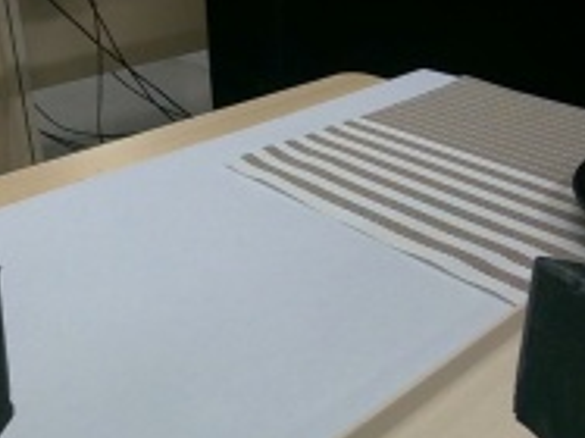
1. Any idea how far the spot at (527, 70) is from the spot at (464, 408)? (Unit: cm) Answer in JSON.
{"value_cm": 68.2}
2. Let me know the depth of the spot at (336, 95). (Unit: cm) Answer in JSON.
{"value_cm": 67.1}
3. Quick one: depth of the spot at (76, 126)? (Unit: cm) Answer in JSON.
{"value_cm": 171.2}
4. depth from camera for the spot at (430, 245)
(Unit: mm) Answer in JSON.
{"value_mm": 416}
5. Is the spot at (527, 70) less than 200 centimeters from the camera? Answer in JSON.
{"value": true}
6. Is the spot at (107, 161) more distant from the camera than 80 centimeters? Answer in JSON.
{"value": false}
